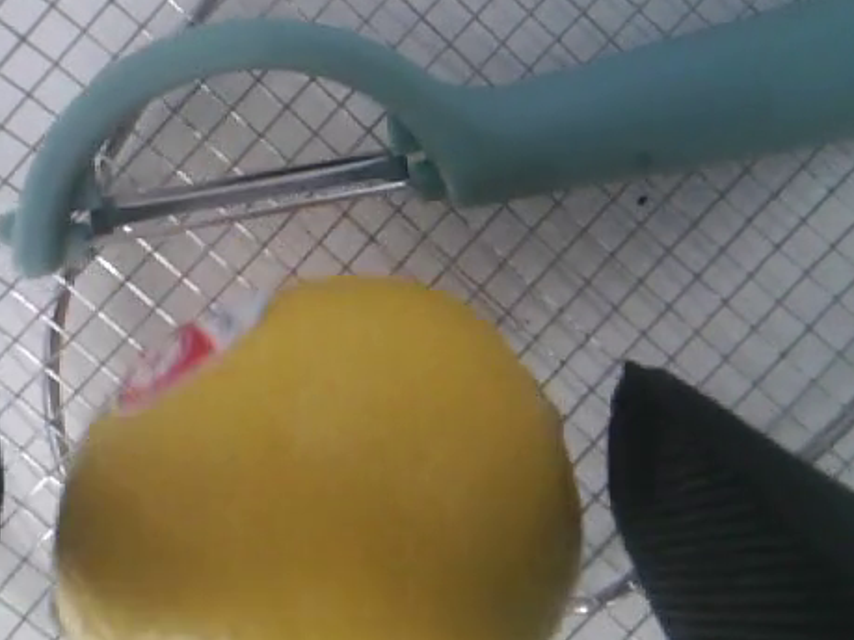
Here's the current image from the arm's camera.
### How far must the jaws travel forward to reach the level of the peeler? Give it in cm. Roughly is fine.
about 3 centimetres

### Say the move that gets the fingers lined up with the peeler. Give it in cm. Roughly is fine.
right by 7 centimetres, then up by 4 centimetres

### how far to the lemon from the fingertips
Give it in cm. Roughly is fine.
about 2 centimetres

